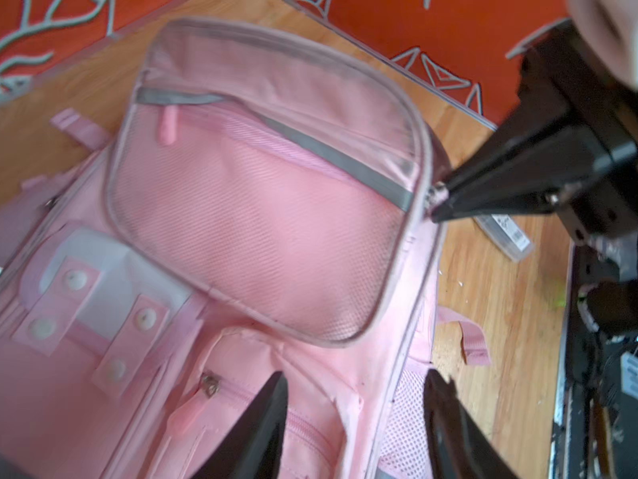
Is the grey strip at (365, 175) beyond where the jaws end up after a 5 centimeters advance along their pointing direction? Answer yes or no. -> yes
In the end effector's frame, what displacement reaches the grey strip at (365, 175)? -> right: 0.8 centimeters, up: 4.8 centimeters, forward: 7.9 centimeters
